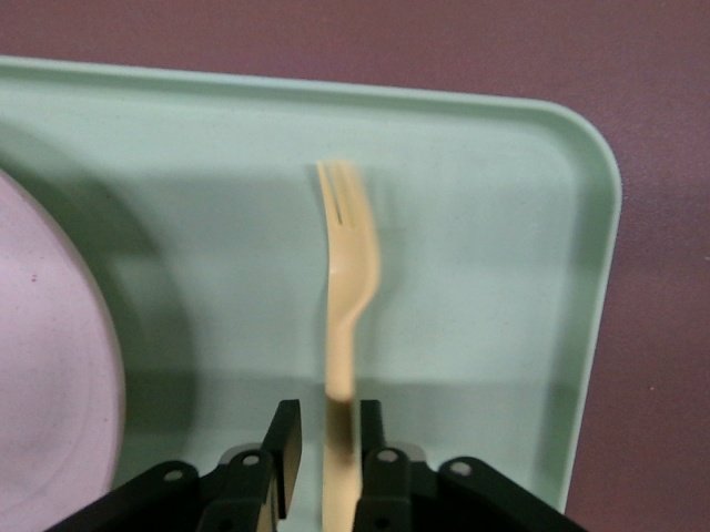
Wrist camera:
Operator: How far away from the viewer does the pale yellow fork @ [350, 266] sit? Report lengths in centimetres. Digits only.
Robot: 15.5
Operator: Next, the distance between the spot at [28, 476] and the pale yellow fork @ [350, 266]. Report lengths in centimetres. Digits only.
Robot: 16.2
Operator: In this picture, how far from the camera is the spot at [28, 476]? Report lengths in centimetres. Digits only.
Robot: 17.7
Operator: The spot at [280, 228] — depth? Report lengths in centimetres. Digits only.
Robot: 16.1
